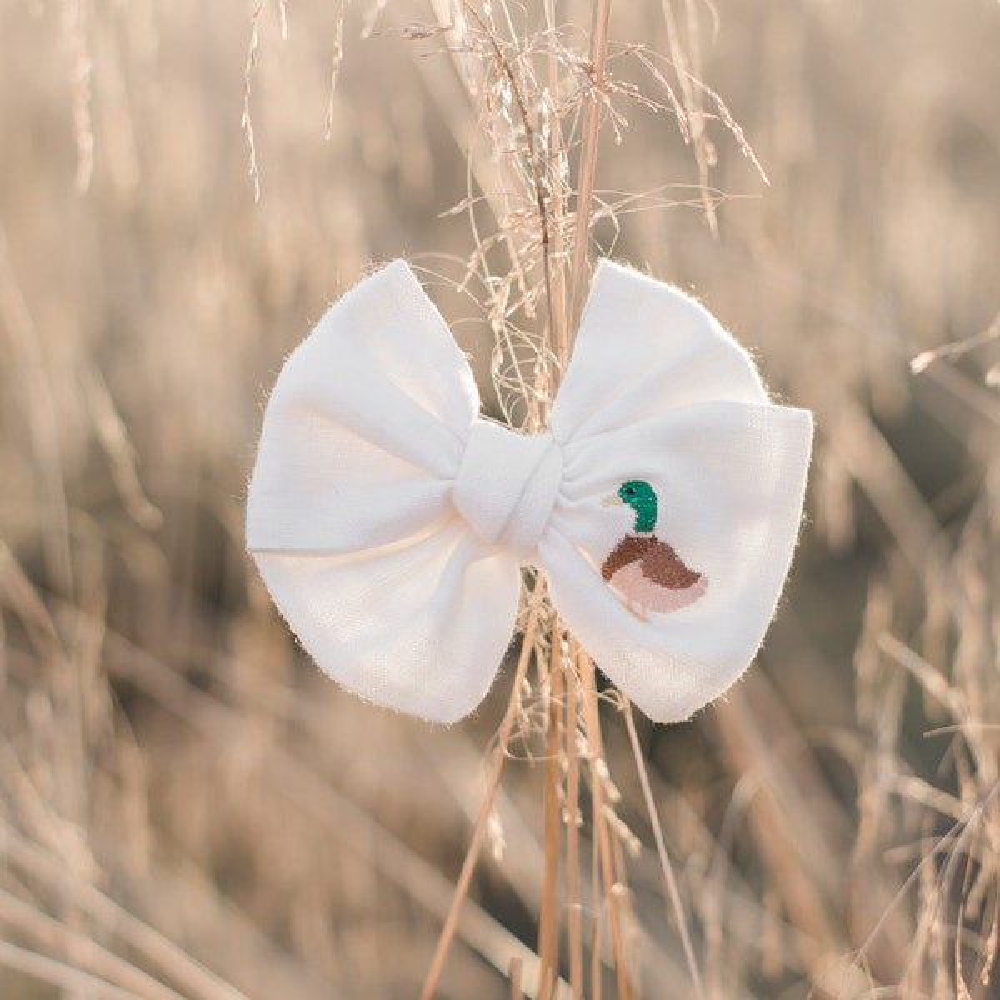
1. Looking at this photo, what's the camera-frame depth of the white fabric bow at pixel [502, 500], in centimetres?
41.6 cm.
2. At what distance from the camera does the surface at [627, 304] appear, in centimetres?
43.2 cm.
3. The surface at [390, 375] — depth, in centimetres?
44.0 cm.
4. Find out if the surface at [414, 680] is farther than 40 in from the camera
No.
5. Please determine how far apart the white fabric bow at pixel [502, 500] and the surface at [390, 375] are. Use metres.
0.042 m.
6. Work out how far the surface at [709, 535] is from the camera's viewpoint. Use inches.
16.8 in.
